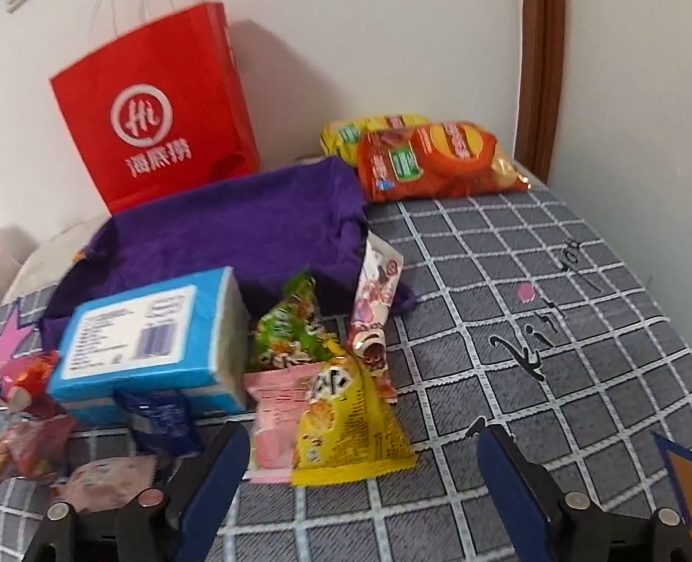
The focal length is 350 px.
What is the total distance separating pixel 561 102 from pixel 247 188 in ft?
1.683

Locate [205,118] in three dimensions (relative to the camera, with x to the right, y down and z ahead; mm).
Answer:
(-169, -201, 371)

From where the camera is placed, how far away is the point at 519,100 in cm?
51.9

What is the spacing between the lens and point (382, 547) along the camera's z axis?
0.140 meters

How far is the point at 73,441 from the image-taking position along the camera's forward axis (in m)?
0.202

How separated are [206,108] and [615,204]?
1.860 ft

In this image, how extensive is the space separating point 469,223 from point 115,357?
1.093 feet

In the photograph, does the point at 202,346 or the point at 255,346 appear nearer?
the point at 202,346

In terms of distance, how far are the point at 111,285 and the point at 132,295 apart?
0.152m

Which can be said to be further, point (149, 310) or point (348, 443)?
point (149, 310)

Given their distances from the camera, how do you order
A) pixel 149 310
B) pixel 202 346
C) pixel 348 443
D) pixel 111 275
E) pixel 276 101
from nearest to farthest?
pixel 348 443 → pixel 202 346 → pixel 149 310 → pixel 111 275 → pixel 276 101

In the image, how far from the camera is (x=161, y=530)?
0.056m

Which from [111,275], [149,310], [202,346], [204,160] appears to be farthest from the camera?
[204,160]

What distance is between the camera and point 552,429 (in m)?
0.174

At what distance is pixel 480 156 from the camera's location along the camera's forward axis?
368 millimetres

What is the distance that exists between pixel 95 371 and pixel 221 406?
0.308 feet

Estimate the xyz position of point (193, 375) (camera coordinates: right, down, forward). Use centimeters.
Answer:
(-8.7, 5.1, 18.2)

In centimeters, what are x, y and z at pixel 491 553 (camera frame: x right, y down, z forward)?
(7.3, 13.5, 12.7)

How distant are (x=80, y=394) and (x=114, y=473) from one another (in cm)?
6.3

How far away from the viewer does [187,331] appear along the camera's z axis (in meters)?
0.199

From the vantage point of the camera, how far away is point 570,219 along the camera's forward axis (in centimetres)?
34.2

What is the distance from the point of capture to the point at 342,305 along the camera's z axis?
0.877 feet

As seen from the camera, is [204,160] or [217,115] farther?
[204,160]
